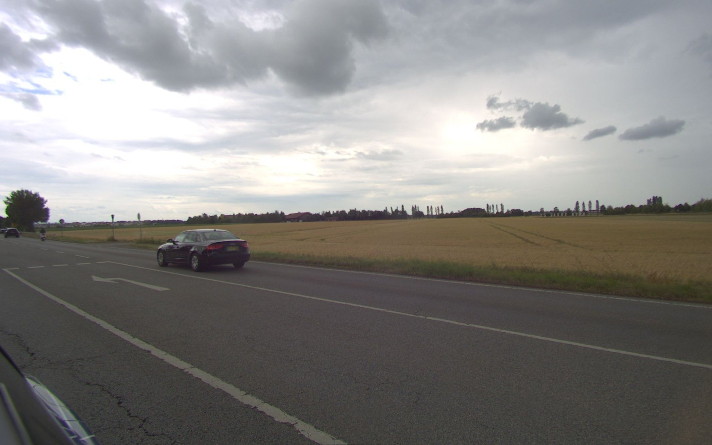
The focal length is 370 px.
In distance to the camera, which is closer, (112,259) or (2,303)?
(2,303)

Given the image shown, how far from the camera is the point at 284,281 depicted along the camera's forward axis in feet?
34.0

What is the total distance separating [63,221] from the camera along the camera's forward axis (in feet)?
174

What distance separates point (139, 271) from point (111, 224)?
3110cm

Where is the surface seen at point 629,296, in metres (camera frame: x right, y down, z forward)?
(5.66, 1.49, 7.50)

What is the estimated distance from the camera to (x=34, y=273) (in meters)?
13.3

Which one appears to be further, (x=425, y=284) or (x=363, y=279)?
(x=363, y=279)

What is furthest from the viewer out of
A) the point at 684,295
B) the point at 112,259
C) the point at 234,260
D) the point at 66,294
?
the point at 112,259

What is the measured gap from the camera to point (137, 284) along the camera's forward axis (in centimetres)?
1013

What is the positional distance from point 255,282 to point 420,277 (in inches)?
185

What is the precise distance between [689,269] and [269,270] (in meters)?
13.0

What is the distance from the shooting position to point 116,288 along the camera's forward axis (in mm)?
9463

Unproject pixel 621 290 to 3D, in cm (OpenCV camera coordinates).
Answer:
(577, 144, 788)

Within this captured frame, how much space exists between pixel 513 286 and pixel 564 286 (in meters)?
1.08

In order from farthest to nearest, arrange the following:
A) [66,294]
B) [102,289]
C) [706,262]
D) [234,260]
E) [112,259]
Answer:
1. [112,259]
2. [706,262]
3. [234,260]
4. [102,289]
5. [66,294]

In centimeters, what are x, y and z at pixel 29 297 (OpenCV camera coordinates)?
(-726, 167, 836)

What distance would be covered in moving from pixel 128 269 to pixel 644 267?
1832cm

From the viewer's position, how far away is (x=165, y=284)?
10.1 metres

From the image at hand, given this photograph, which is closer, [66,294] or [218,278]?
[66,294]

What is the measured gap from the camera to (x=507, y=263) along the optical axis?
45.3 feet

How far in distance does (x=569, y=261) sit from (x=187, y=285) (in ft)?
42.4

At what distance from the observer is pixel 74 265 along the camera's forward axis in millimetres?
16216

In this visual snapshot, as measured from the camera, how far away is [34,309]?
7.05 meters
